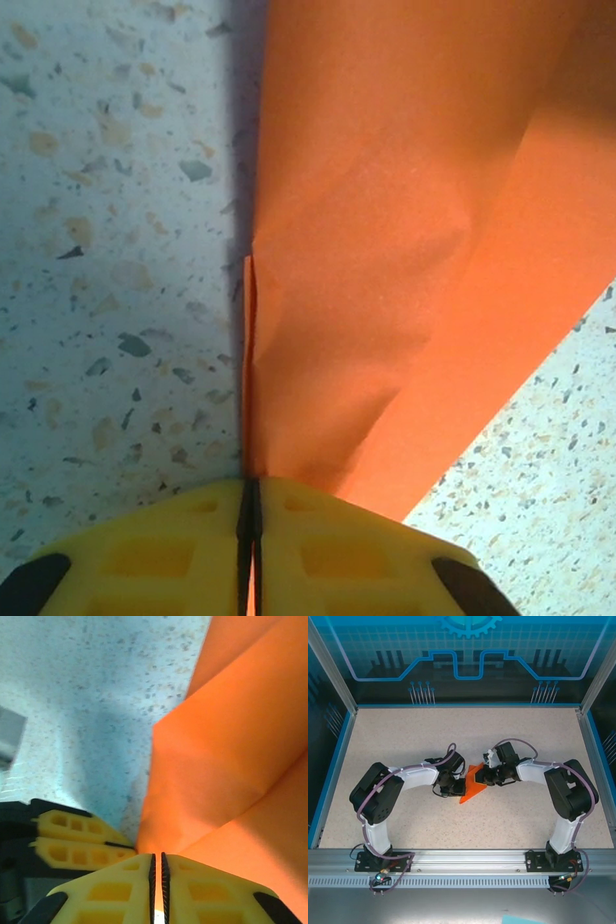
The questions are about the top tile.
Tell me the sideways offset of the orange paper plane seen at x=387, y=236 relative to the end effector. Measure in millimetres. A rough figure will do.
right 22 millimetres

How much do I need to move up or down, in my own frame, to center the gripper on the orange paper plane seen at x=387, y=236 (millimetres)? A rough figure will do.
up 46 millimetres

